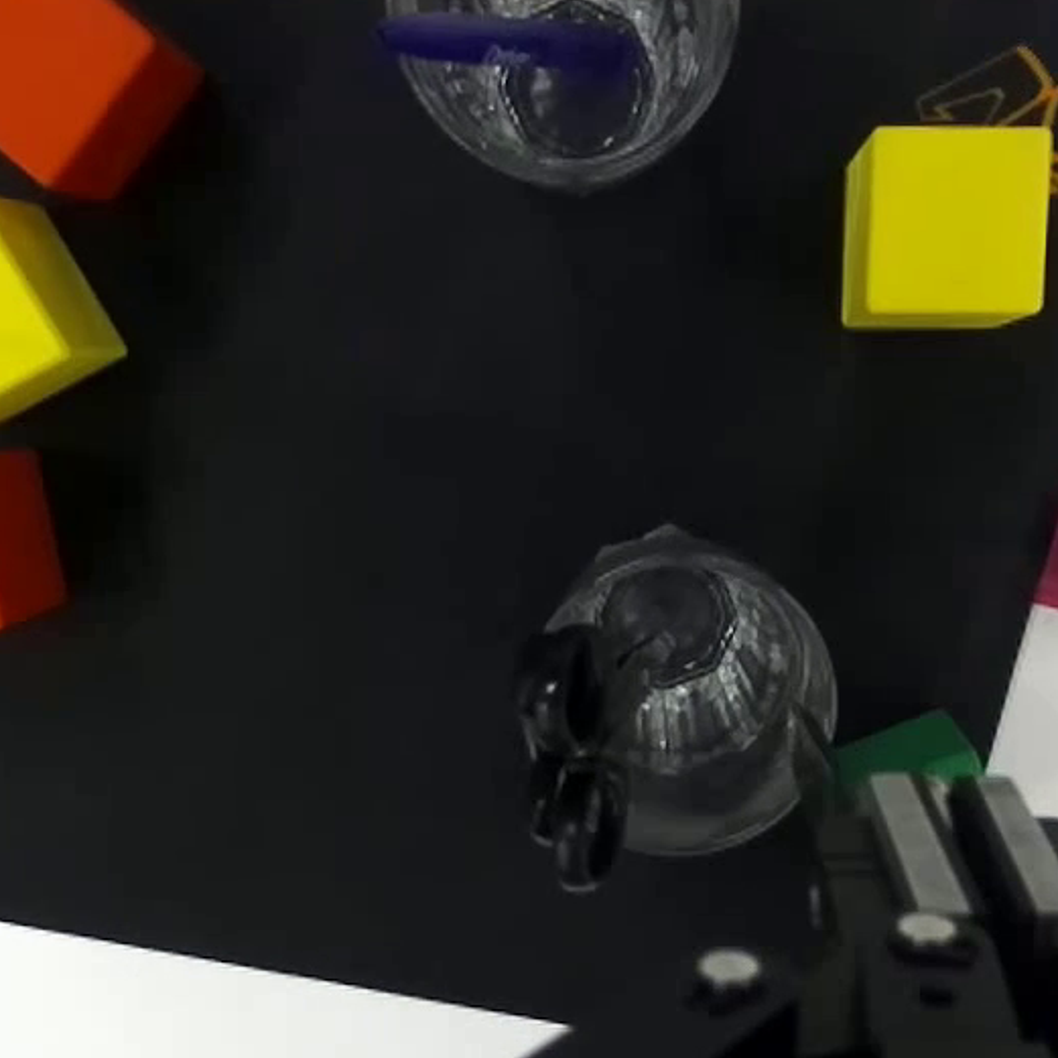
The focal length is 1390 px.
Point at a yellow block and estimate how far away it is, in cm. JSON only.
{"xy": [955, 234], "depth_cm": 38.5}
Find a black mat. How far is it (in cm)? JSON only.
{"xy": [267, 579], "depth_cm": 45.5}
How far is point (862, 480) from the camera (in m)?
0.454
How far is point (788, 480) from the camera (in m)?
0.454
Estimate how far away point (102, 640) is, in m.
0.459
